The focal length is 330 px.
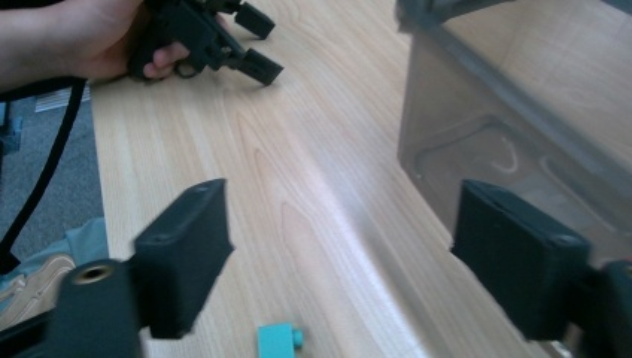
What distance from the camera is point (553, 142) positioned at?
110mm

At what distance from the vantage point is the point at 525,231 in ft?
0.228

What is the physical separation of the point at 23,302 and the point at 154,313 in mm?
304

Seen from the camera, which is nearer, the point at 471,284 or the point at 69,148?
the point at 471,284

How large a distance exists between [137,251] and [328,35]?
0.361m

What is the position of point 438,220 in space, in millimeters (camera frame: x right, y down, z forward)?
(90, 30, 235)

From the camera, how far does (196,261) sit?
74mm

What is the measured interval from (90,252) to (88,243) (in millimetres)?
13

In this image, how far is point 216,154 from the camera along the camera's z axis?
0.277 m

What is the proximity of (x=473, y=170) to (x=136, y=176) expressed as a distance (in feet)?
0.819

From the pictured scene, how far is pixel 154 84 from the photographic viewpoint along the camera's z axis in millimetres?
332

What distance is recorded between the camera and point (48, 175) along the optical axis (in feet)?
1.189

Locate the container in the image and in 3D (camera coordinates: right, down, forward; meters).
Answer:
[522, 112], at (0.076, -0.024, 0.118)

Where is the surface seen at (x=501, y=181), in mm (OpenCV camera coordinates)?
(91, 1, 157)

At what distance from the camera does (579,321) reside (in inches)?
2.53

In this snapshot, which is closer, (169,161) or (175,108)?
(169,161)

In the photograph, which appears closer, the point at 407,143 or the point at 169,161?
the point at 407,143

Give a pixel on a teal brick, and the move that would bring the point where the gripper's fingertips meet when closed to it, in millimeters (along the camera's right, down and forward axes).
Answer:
[277,340], offset (-29, 84, 68)

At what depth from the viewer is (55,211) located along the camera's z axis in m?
1.000
